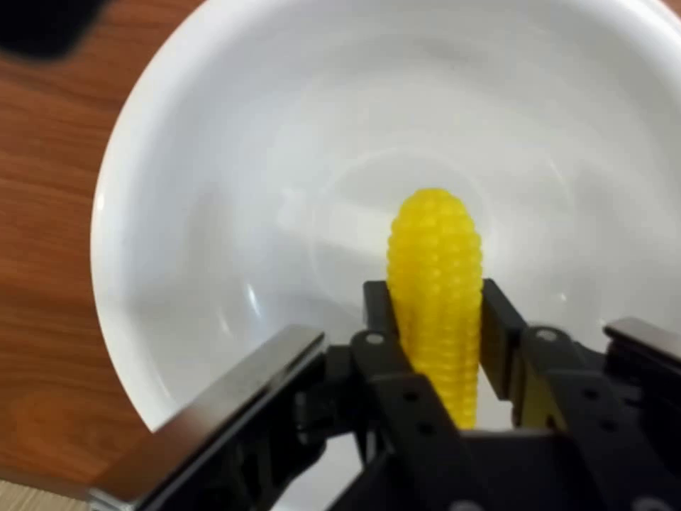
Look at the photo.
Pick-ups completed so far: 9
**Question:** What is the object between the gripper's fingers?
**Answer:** It is a yellow toy ear of corn.

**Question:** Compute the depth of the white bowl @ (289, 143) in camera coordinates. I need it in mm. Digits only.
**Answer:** 220

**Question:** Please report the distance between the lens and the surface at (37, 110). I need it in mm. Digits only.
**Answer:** 232

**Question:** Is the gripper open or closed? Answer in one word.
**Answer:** Closed

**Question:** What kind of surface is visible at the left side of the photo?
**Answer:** A reddish-brown wood-grain surface

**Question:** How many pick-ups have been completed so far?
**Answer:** 9 pick-ups

